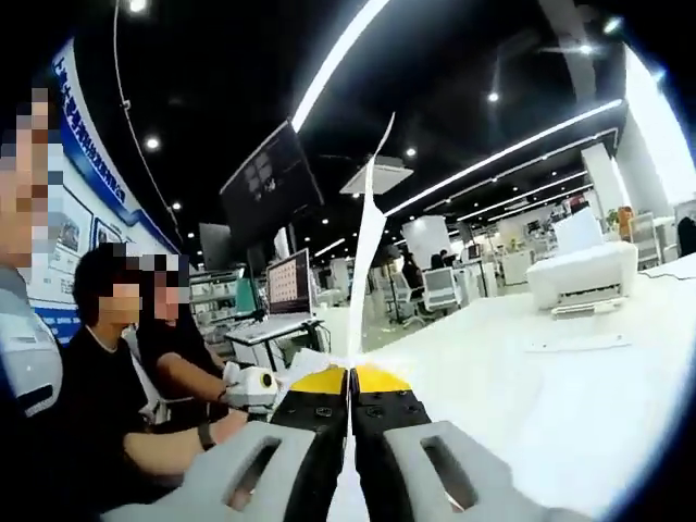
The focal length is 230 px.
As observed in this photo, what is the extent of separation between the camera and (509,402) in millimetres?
237

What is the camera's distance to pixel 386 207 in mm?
5070

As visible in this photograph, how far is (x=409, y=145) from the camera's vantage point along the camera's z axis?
119.02 inches

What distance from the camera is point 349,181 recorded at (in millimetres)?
3421

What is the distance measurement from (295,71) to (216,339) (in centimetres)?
461.2

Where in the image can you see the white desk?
(566, 381)

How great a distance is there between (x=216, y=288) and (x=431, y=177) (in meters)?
4.965

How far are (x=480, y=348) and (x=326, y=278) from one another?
4815 mm

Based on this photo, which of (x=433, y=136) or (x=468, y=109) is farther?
(x=433, y=136)

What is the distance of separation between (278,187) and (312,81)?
1.287 m

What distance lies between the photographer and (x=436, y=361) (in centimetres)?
50.0

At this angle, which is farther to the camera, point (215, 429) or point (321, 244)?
point (321, 244)

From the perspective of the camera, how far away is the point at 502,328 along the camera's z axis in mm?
544

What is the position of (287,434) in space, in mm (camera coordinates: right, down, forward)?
(-18, 51, 53)

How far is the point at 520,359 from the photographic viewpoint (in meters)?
0.345

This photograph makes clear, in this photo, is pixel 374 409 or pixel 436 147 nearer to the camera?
pixel 374 409

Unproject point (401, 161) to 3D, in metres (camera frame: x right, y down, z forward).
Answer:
(0.817, -1.587, 3.234)

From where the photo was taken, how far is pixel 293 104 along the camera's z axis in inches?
75.64
